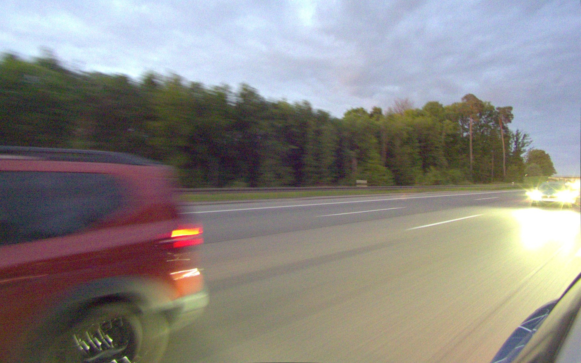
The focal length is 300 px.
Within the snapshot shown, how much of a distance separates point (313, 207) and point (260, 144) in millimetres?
32389

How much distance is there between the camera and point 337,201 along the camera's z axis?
1888 cm

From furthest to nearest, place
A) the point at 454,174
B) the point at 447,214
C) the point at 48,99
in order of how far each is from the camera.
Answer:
the point at 454,174
the point at 48,99
the point at 447,214

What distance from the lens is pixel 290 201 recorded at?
62.8 ft

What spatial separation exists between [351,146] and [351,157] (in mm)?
2113

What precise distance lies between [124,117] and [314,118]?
1128 inches

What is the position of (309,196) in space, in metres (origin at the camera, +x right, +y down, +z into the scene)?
(1.66, 1.32, 22.27)

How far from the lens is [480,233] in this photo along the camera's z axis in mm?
8292

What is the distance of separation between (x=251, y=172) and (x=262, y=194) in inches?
1142

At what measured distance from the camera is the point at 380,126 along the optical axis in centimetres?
6939

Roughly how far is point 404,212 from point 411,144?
195 ft

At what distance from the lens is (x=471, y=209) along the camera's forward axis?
14826mm

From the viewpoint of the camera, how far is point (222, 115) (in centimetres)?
4329

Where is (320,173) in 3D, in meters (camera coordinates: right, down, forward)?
(5.91, -0.69, 51.81)

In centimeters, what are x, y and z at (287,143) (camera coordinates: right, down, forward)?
(8, -557, 5021)

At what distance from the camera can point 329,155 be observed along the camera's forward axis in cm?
5547

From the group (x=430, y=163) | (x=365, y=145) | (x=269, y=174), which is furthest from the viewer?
(x=430, y=163)

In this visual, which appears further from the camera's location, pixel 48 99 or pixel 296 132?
pixel 296 132

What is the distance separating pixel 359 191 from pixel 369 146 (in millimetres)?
29676

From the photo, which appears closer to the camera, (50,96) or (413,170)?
(50,96)

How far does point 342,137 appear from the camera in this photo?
61.8m

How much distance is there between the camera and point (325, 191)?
27184mm

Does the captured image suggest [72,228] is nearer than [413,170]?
Yes
